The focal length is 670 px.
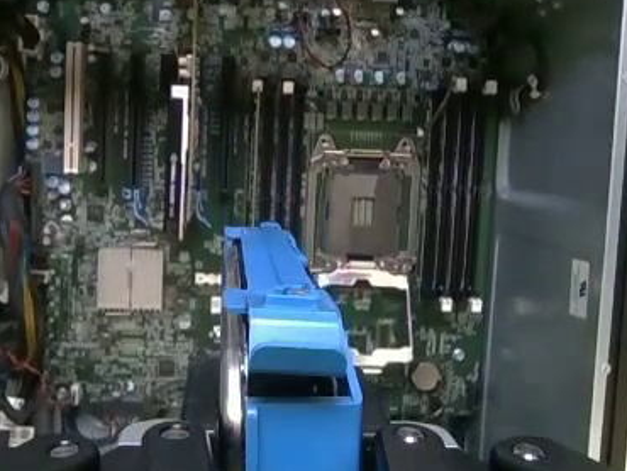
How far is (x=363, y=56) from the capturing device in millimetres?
452

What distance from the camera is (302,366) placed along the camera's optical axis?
125 mm

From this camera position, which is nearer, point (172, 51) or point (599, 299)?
point (599, 299)

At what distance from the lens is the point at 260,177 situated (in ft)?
1.480

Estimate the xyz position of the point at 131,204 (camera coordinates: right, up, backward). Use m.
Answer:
(-0.123, 0.021, -0.442)

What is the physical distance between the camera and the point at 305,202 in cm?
45.9

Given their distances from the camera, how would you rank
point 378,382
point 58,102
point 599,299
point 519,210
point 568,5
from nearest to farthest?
point 599,299 → point 568,5 → point 58,102 → point 519,210 → point 378,382

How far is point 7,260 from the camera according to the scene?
365 mm

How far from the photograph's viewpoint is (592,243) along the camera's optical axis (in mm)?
362

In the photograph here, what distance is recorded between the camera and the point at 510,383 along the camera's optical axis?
456 millimetres

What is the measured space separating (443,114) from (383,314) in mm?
144

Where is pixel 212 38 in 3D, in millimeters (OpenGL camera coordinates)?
(-68, 132, -437)

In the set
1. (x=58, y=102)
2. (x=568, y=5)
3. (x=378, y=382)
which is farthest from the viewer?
(x=378, y=382)

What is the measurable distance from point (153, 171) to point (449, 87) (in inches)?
8.14

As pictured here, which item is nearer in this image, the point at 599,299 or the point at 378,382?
the point at 599,299

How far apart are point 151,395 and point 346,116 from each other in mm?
234

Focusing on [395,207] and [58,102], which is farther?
[395,207]

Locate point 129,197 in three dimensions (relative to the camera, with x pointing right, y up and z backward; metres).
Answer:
(-0.123, 0.025, -0.435)

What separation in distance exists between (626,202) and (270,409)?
27.1 centimetres

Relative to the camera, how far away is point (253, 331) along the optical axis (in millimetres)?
127

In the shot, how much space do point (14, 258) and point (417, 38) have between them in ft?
0.971

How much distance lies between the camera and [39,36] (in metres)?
0.414

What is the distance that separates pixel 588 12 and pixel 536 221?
127 mm
